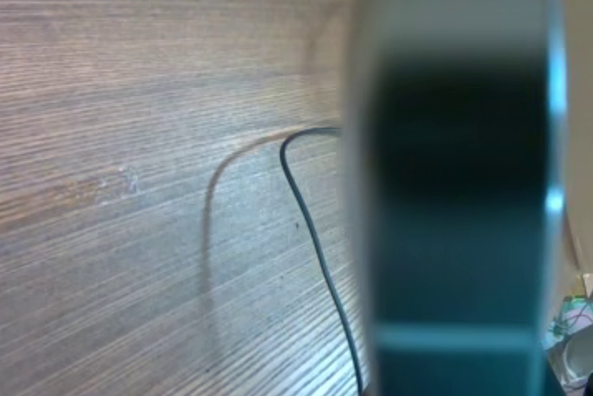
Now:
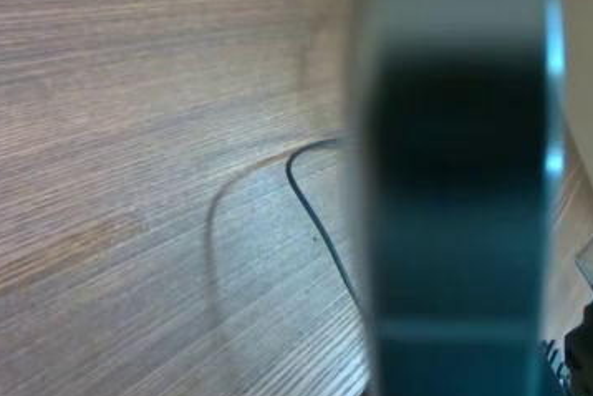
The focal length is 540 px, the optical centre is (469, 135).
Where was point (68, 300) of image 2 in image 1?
[43, 253]
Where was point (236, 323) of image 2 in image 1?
[208, 300]
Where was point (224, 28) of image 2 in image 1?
[239, 0]
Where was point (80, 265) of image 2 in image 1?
[61, 219]
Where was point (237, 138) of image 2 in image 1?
[236, 112]
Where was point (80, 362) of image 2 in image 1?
[46, 318]
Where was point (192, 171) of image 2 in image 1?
[187, 139]
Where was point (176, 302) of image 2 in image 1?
[151, 270]
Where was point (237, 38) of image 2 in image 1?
[250, 12]
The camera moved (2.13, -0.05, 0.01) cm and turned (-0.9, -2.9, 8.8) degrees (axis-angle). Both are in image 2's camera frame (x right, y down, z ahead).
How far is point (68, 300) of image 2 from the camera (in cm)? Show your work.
In image 1: (43, 253)
Lens distortion: too large to triangulate
Estimated depth: about 28.4 cm
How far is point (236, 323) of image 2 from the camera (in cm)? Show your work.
In image 1: (208, 300)
Lens distortion: small
With the camera's turn undone = (208, 300) rotated by (0.9, 2.9, -8.8) degrees = (269, 322)
Disparity in x = 269 - 236 = 33 px
Pixels from centre = 269 - 469 = -200 px
Depth = (focal length * move right - pixels from centre * move ahead) / disparity = (540 * 2.13 - (-200) * 0.01) / 33 = (1150.2 - (-2)) / 33 = 1152.2 / 33 = 34.9 cm
